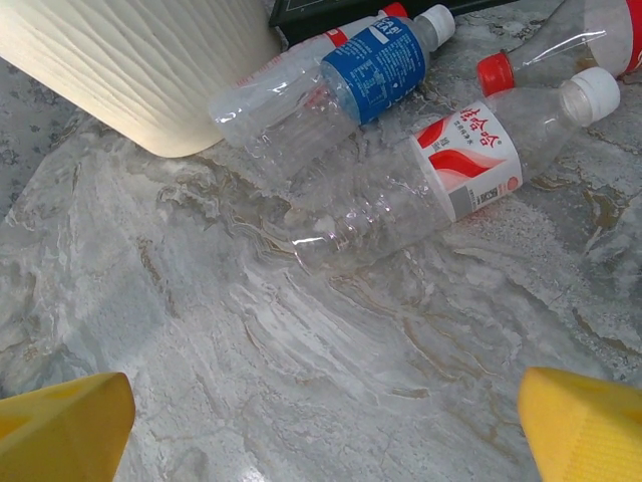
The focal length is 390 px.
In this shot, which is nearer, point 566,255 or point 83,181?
point 566,255

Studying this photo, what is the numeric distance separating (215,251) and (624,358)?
1.055ft

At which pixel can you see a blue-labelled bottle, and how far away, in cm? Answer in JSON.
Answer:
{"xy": [372, 61], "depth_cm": 31.0}

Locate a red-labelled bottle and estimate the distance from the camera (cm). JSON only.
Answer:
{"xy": [466, 161], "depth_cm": 23.7}

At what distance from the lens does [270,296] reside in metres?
0.332

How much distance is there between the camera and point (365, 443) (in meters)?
0.257

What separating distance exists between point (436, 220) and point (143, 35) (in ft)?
0.859

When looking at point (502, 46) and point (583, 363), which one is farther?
point (502, 46)

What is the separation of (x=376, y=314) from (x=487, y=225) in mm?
102

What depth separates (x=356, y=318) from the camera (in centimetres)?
29.3

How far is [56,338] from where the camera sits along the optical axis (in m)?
0.426

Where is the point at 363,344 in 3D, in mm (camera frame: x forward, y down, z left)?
(283, 75, -30)

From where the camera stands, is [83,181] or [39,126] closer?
[83,181]

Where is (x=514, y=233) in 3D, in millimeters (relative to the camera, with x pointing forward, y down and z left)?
(269, -6, -132)

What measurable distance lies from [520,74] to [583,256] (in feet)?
0.445

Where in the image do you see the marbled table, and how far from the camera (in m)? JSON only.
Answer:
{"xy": [301, 351], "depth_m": 0.301}

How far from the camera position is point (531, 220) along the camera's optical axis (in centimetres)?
26.8

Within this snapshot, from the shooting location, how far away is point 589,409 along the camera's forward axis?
0.070 meters

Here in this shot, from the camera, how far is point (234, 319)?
1.108 ft

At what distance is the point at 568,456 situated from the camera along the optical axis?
77mm
